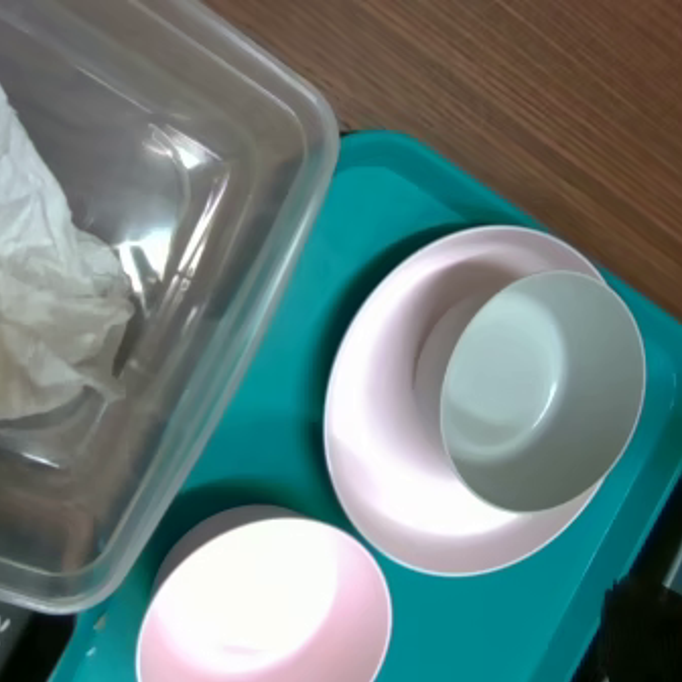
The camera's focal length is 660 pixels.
How far do the fingertips need to slide left or right to match up with the small white bowl located at (542, 386)? Tell me briefly.

5.6 in to the right to line up with the small white bowl located at (542, 386).

Looking at this frame, should the TCP go left to align with the pink plate located at (417, 514)?

no

From the fingertips, how far forward (along the gripper axis) is the small white bowl located at (542, 386)? Tell me briefly.

Roughly 10.2 in ahead of the tips.

